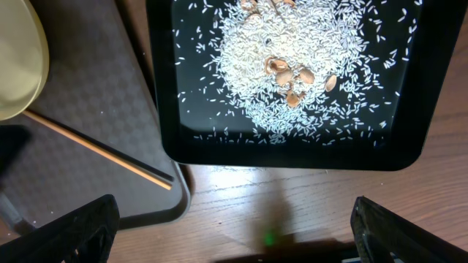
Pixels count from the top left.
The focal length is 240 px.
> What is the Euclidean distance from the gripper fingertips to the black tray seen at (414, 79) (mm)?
256
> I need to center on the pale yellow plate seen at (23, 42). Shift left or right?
left
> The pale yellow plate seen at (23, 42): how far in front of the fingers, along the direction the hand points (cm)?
21.5
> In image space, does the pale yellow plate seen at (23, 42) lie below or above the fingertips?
above
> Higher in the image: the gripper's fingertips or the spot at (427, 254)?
the gripper's fingertips
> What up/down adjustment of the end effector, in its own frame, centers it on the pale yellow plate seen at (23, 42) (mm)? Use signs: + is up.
51
